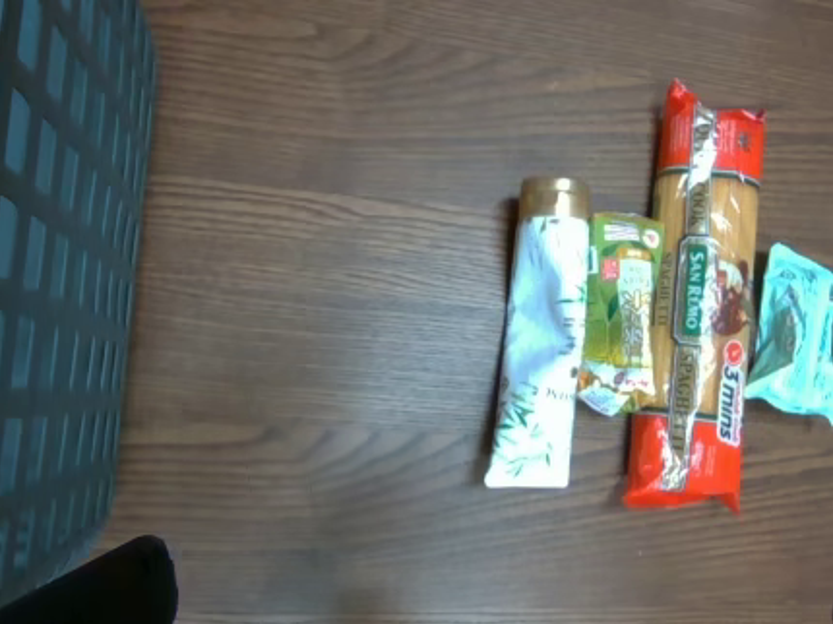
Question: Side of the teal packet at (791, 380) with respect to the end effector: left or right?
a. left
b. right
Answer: b

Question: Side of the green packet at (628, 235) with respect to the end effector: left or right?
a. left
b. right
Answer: b

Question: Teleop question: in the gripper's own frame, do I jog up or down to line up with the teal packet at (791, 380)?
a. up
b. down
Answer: b

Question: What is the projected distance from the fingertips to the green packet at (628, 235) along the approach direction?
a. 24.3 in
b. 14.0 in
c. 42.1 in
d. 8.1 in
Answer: b

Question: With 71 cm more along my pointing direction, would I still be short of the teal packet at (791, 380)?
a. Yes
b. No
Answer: b

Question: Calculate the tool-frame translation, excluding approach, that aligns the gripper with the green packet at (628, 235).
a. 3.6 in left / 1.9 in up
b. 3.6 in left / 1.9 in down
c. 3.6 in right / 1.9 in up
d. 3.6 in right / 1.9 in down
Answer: d

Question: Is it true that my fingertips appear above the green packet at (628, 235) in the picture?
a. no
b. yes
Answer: a

